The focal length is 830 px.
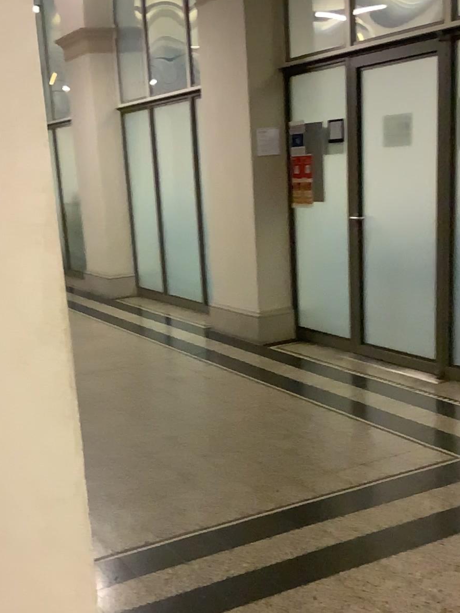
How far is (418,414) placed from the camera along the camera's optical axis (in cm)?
480

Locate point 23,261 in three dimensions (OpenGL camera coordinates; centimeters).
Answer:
(-36, 8, -144)

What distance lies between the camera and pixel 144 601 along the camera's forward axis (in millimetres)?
2874

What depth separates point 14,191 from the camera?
4.67ft

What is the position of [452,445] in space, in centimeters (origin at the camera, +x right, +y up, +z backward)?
(114, -71, -427)

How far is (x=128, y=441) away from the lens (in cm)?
462

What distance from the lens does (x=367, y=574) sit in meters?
2.98

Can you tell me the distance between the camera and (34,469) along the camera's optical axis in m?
1.49

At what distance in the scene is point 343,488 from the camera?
3.80 meters

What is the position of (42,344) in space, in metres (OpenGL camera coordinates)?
(-0.33, -0.07, -1.47)

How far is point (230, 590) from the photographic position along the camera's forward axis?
2926 mm

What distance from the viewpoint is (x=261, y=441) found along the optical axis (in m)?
4.52
